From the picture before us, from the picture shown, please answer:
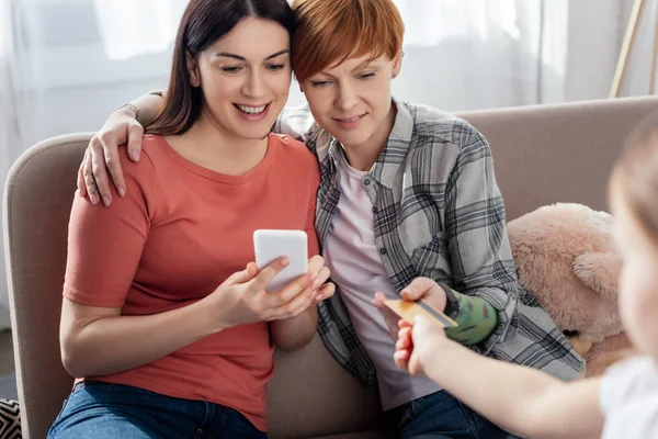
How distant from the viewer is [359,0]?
4.99 ft

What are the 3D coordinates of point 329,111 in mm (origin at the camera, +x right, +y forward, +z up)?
(1, 1563, 190)

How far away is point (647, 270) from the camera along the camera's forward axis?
0.73 metres

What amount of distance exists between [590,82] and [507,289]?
1.89 meters

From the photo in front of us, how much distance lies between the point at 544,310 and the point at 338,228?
0.44m

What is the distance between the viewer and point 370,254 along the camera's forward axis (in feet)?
5.38

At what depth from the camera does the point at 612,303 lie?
1.72 metres

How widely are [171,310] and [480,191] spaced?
58cm

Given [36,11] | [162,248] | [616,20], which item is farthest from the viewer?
[616,20]

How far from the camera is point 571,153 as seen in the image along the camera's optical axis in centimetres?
194

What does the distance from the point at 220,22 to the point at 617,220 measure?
867 millimetres

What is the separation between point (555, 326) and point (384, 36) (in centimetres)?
64

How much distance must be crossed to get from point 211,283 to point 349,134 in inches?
14.0

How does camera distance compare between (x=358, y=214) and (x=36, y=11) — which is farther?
(x=36, y=11)

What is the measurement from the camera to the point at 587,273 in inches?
66.1

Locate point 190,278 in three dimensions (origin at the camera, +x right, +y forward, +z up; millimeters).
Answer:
(-239, 1527, -101)

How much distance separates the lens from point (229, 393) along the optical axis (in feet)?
5.10

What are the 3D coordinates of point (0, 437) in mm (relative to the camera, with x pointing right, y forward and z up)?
(-662, 1791, -439)

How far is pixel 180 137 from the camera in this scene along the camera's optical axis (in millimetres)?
1561

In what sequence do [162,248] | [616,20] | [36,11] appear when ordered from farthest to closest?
[616,20], [36,11], [162,248]

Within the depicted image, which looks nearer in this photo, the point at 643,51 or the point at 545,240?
the point at 545,240

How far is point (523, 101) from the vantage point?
125 inches

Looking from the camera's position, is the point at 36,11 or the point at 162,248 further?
the point at 36,11
